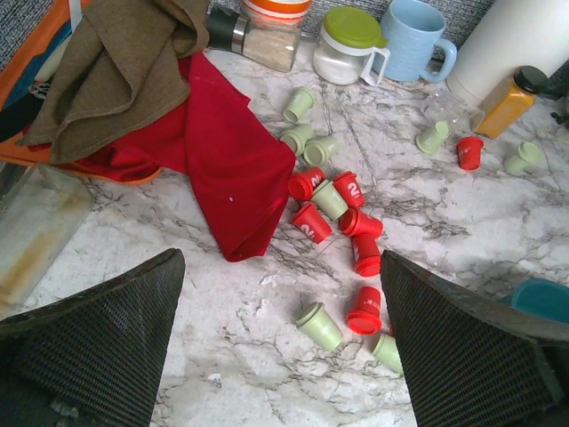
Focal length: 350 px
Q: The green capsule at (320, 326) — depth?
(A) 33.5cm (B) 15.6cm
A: A
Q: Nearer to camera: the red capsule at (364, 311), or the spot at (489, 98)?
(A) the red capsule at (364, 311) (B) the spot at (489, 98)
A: A
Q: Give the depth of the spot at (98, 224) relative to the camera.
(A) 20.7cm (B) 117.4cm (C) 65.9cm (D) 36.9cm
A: D
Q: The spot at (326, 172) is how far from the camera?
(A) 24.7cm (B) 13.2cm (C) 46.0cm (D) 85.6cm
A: C
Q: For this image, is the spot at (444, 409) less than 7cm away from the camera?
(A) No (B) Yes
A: A
